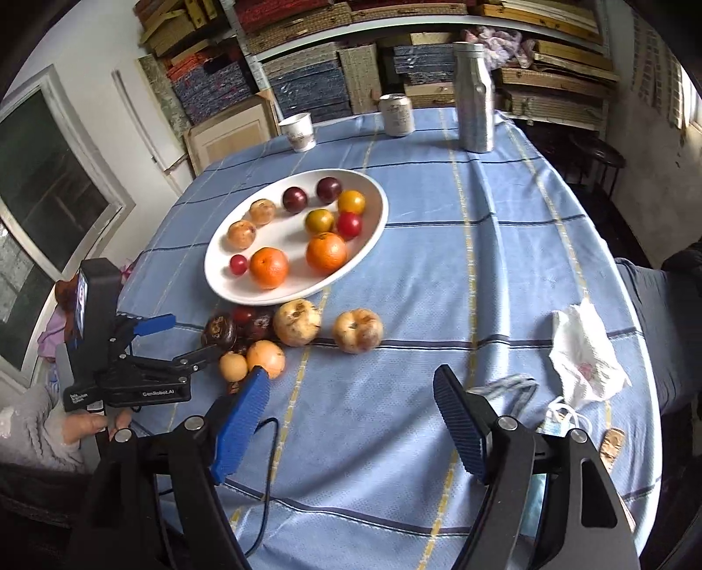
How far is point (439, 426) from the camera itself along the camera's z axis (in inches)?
7.48

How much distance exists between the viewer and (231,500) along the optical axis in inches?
7.28

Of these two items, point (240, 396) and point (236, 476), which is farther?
point (236, 476)

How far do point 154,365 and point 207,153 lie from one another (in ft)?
5.306

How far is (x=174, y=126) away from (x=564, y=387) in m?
2.007

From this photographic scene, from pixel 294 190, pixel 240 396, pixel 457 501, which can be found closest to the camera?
pixel 240 396

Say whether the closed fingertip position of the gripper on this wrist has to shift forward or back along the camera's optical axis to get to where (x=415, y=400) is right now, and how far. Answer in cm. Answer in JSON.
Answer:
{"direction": "forward", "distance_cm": 8.1}

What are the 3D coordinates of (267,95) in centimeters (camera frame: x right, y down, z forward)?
(-44.0, -104.4, 104.8)

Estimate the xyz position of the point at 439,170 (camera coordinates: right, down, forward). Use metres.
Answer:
(0.139, -0.206, 0.385)

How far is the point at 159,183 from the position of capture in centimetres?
118.3

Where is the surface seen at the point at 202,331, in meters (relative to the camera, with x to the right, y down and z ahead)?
(-0.198, 0.043, 0.316)

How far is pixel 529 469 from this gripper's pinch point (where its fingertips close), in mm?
92

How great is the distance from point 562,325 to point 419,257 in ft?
0.562

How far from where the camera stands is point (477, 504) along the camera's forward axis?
5.62 inches

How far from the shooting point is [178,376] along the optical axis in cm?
18.0

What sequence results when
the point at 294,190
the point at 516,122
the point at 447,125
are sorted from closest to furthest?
the point at 294,190
the point at 447,125
the point at 516,122

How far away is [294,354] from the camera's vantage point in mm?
264

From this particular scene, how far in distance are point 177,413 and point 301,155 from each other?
0.556 meters

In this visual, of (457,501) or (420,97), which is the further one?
(420,97)

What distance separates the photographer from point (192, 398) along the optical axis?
0.854 ft

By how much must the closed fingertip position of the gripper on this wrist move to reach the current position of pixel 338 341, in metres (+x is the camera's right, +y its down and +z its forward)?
(-0.014, 0.001, 0.106)

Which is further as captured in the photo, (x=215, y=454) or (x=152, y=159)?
(x=152, y=159)

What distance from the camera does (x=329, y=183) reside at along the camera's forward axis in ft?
1.172

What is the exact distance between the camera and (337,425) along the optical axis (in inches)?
8.42

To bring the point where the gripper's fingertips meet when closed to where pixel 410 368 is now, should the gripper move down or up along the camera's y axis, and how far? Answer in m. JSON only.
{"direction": "down", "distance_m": 0.024}

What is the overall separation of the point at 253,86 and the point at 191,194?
103.1 centimetres

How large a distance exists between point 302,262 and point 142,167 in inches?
59.56
